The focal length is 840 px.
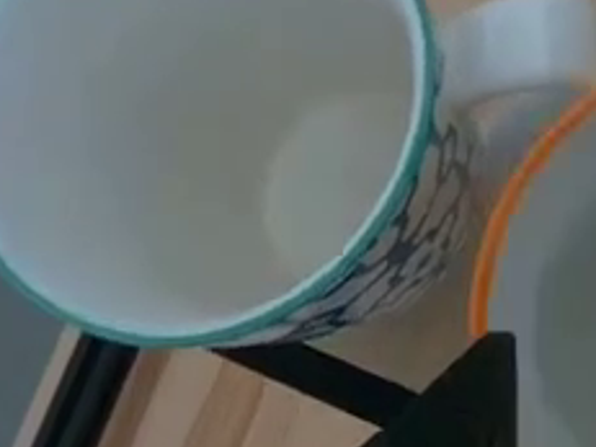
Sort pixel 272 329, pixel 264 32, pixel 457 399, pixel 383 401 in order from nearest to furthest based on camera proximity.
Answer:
pixel 457 399 → pixel 272 329 → pixel 264 32 → pixel 383 401

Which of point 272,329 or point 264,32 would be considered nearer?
point 272,329

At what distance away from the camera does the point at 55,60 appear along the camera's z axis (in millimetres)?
160

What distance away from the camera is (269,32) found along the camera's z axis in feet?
0.544

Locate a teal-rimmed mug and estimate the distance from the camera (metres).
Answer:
[187, 99], 0.165 metres

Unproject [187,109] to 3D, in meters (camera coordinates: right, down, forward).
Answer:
(-0.019, -0.021, 0.166)

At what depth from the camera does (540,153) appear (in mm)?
117

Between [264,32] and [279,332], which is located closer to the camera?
[279,332]

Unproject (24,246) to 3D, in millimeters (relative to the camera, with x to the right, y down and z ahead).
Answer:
(-43, 4, 151)

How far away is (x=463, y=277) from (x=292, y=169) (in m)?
0.066

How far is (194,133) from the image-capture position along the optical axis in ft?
0.550

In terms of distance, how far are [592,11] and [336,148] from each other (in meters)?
0.067

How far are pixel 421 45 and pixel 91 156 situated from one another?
0.210 ft

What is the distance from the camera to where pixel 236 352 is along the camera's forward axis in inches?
8.28

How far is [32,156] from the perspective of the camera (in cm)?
15.8

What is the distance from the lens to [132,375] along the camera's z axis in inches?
16.88

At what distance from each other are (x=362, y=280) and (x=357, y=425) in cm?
25.9

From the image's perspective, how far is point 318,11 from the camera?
162 mm
